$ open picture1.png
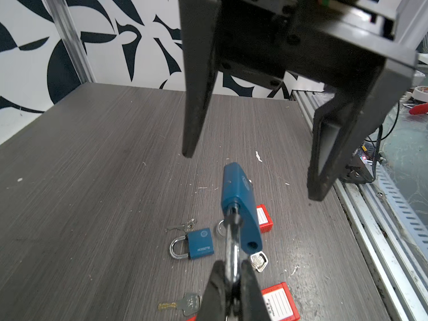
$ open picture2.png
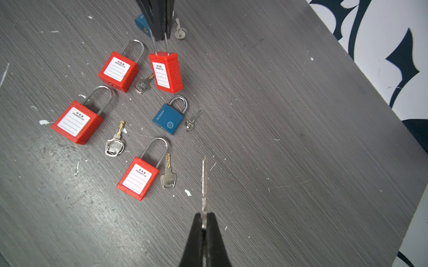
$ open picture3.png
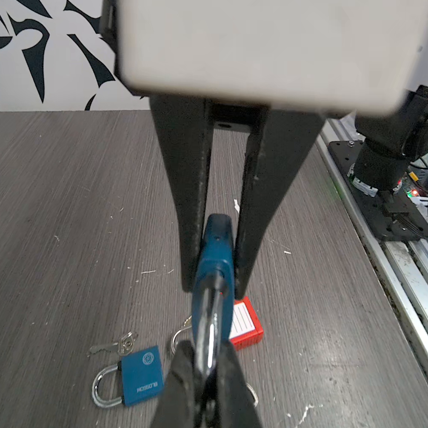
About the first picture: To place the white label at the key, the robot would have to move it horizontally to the left in the image.
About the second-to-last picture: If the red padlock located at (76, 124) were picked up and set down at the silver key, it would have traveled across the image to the right.
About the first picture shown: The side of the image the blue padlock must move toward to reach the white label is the right.
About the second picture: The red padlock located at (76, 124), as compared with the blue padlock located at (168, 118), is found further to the left in the image.
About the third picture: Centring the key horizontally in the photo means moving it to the right.
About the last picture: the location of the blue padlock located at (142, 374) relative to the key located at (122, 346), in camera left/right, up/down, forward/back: 2.6cm right, 0.9cm down and 2.9cm back
